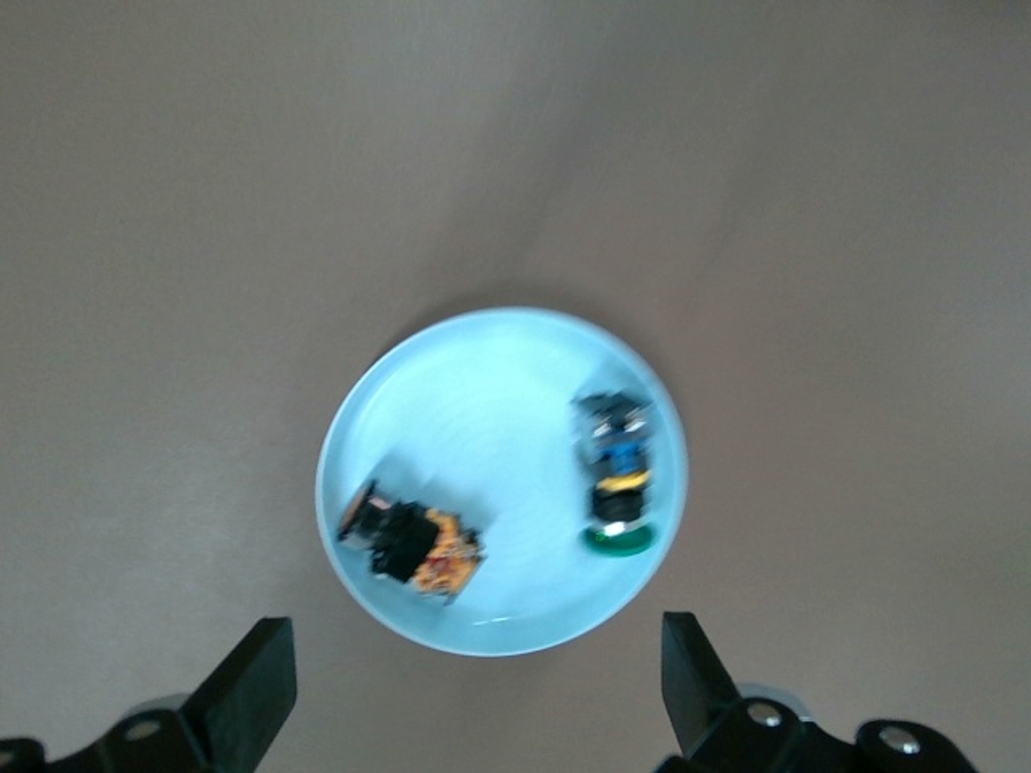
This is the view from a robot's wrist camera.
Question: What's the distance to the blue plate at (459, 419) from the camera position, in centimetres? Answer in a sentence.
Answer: The range from the camera to the blue plate at (459, 419) is 32.0 centimetres.

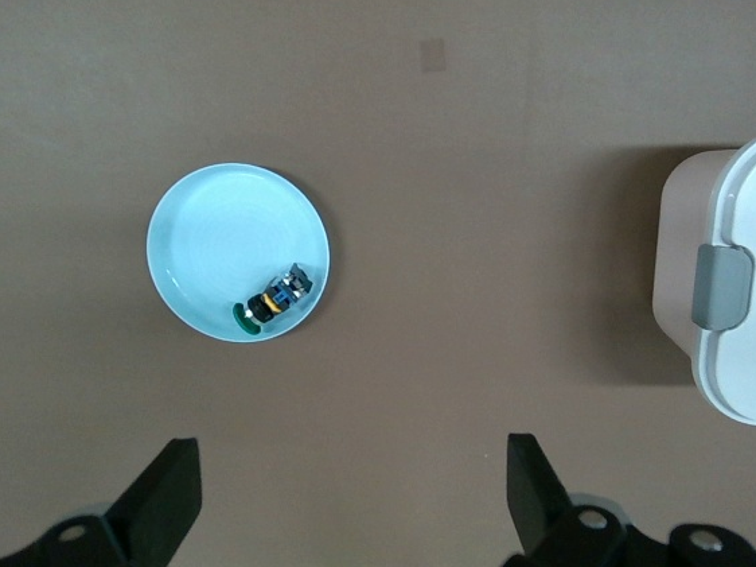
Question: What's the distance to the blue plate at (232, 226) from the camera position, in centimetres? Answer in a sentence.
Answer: The range from the camera to the blue plate at (232, 226) is 53.7 centimetres.

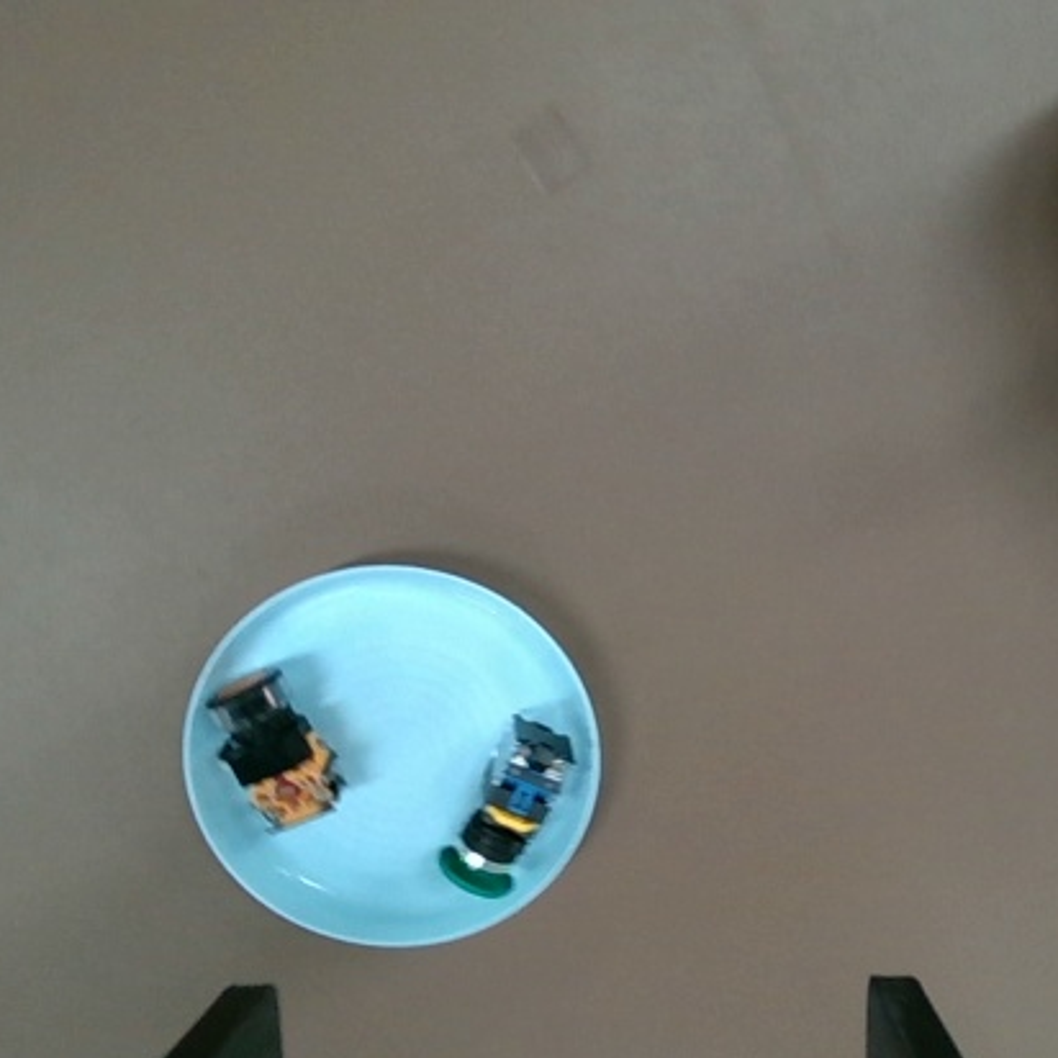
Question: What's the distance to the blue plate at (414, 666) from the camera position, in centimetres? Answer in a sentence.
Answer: The range from the camera to the blue plate at (414, 666) is 45.9 centimetres.

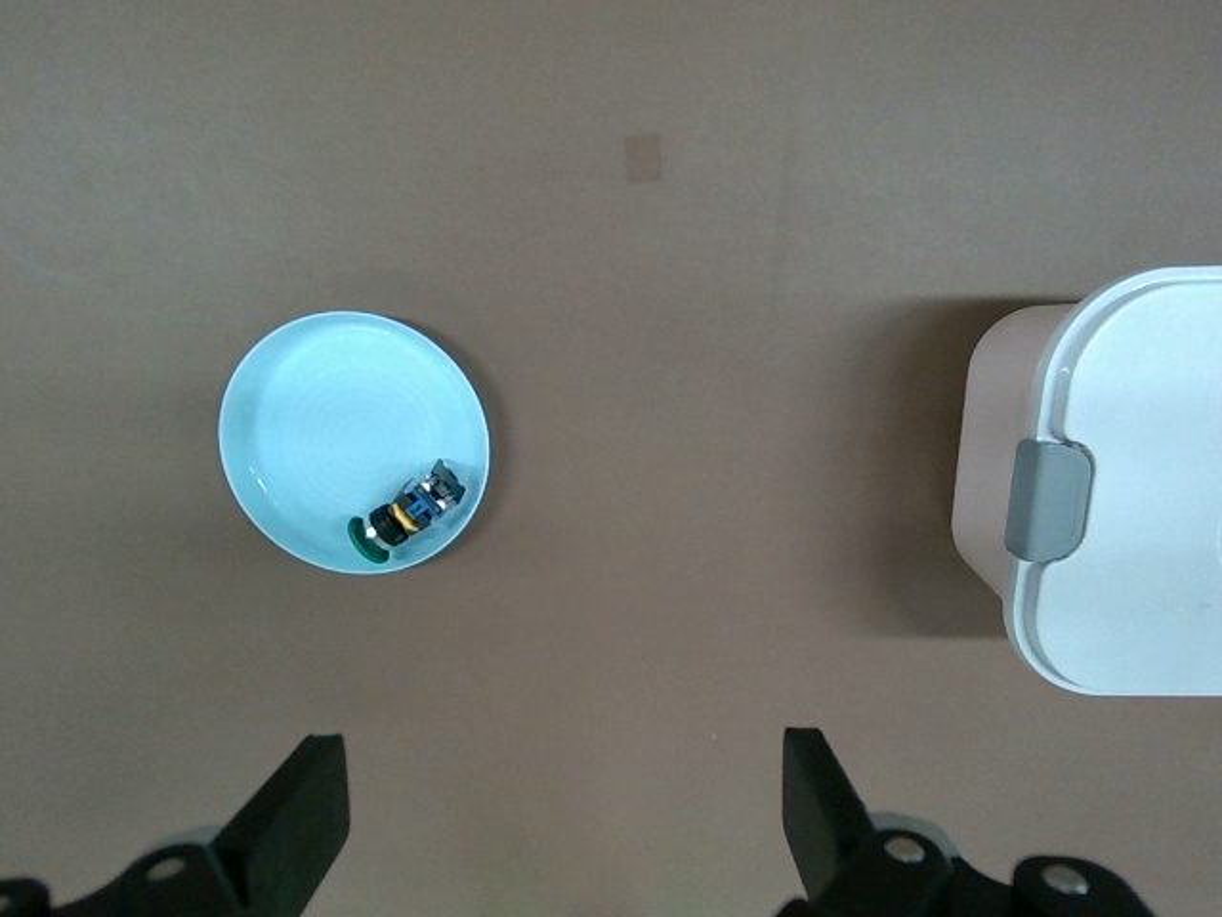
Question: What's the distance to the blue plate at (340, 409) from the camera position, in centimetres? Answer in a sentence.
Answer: The range from the camera to the blue plate at (340, 409) is 51.9 centimetres.

